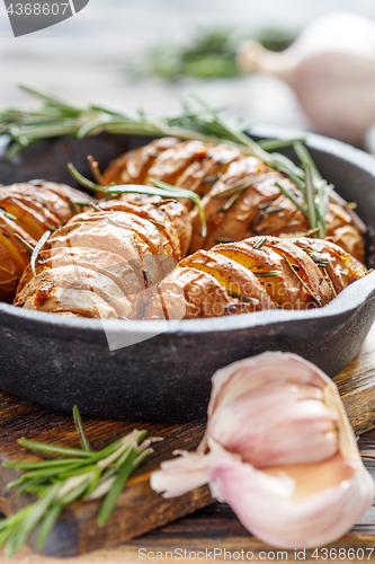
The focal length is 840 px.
Query: Camera-to-baked potato at 230,192 range? (in m) Leave out the unit.
Result: 0.291
Query: Determine whether the garlic clove at 295,499 is positioned farther from the camera than the rosemary sprig at 144,190. True or false?
Result: False.
Query: What is the direct line distance between the garlic clove at 295,499 and the rosemary leaf at 116,488? (in m) Leave out the unit.
Result: 0.045
Query: Which one's nearer, the point at 0,137 or the point at 303,380?
Result: point at 303,380
Query: Please determine how far apart the point at 192,288 and the baked potato at 230,192 are. (in m) Leave out the unit.
Result: 0.077
Query: How far is the rosemary leaf at 116,488 from me, looking through this camera? (in m) Leave out the unit.
Result: 0.208
Query: How far does the camera sit from the point at 312,252? (in m) Leave out the unit.
Result: 0.243
